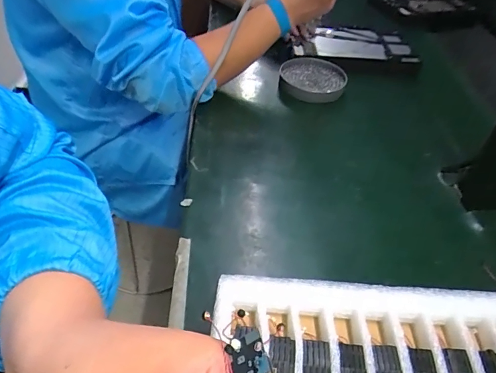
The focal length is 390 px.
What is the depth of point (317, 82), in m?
0.68
